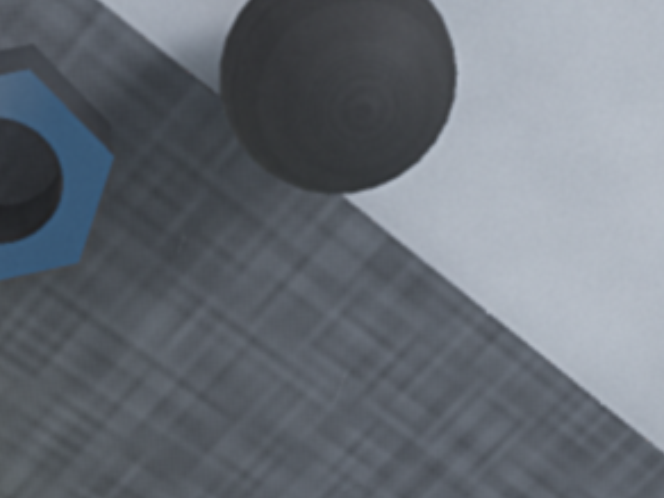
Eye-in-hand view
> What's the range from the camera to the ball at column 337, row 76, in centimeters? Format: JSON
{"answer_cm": 19}
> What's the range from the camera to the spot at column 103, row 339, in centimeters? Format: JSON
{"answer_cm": 24}
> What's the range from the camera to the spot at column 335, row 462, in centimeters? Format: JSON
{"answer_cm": 27}
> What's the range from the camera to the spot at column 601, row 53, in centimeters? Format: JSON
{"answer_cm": 24}
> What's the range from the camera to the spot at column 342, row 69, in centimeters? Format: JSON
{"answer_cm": 19}
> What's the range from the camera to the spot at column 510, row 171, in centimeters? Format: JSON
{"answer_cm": 25}
